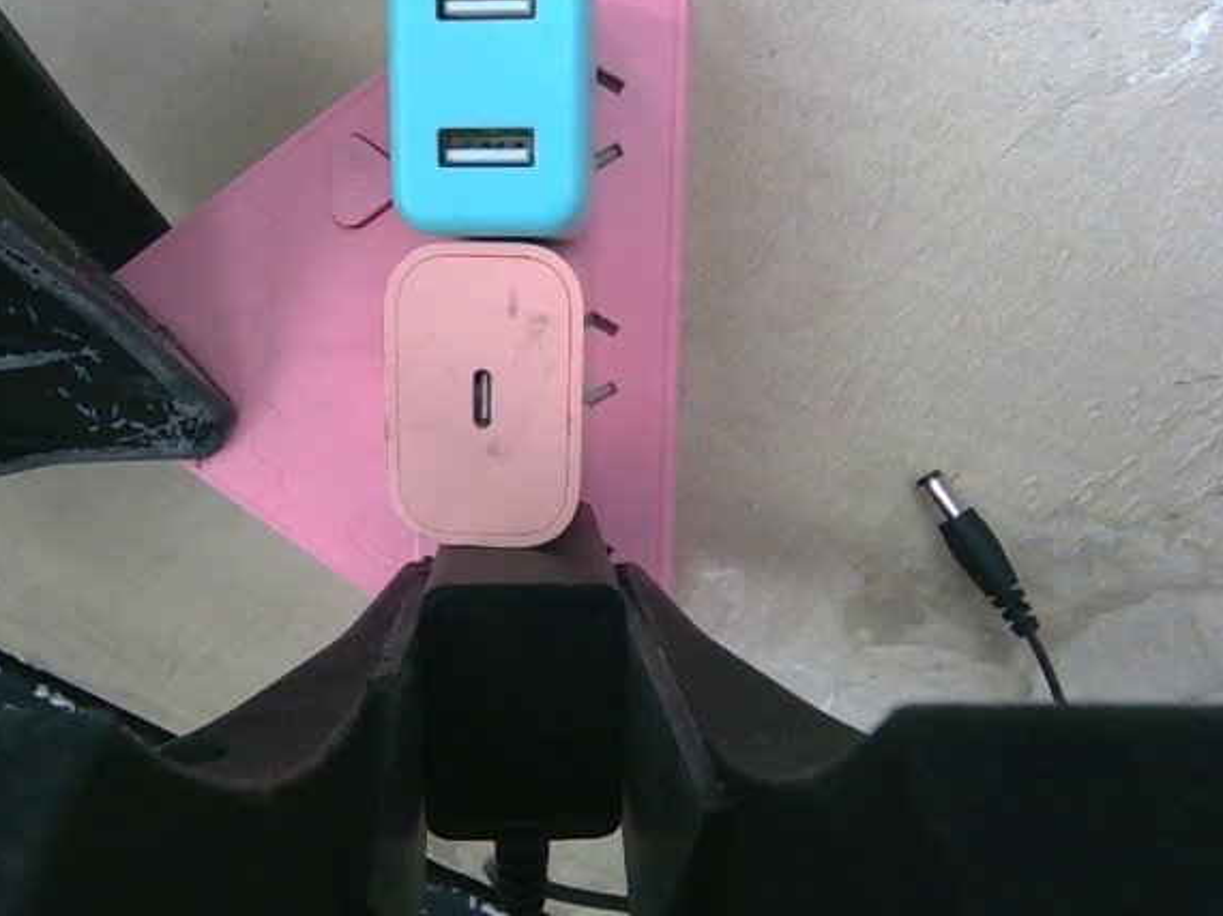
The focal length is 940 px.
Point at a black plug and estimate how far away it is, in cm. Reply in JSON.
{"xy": [524, 713], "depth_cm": 11.8}
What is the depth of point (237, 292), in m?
0.170
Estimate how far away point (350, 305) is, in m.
0.168
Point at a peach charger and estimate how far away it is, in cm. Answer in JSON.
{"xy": [479, 402], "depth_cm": 12.8}
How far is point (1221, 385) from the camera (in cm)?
17.2
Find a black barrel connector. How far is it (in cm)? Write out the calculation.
Location: (960, 520)
Edge pixels: (927, 475), (1050, 659)
Size in pixels = sqrt((1050 - 927)^2 + (659 - 475)^2) = 221 px
Real size ≈ 4.5 cm
Distance from the camera = focal length * real size / size in pixels = 940 * 4.5 / 221 = 19.1 cm
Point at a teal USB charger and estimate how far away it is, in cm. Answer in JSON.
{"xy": [483, 80], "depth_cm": 11.6}
